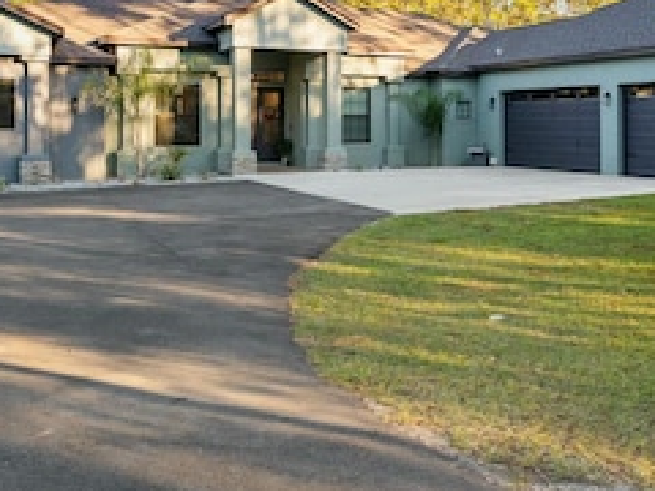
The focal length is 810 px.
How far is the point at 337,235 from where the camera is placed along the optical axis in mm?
11225

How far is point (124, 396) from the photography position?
5.09 metres

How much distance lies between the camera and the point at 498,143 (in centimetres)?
2338

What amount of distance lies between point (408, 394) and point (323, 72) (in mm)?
17858

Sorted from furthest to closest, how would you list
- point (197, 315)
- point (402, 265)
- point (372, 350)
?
point (402, 265) > point (197, 315) > point (372, 350)

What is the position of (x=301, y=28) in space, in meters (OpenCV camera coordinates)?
(-0.66, -5.83, 21.16)

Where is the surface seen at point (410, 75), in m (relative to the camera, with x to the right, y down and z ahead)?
(2.58, -5.25, 24.04)

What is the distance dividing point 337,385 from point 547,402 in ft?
4.22

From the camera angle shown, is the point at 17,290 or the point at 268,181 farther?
the point at 268,181

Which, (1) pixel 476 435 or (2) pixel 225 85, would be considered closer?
(1) pixel 476 435

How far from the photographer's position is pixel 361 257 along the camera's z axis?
9.57m

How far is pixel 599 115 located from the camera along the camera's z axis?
19648 millimetres

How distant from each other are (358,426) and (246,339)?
2031 mm

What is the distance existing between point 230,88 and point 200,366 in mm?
16524

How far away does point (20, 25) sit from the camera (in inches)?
734

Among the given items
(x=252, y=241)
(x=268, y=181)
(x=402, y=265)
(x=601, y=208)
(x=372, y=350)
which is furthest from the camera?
(x=268, y=181)

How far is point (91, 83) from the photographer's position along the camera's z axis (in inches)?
783

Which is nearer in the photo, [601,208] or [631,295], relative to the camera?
[631,295]

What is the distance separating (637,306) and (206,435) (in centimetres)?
408

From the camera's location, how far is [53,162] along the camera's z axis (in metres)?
20.0

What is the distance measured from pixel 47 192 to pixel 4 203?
204 centimetres

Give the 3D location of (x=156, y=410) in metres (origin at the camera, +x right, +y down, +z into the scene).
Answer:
(-0.93, 0.89, 4.84)

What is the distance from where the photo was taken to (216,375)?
5462 mm
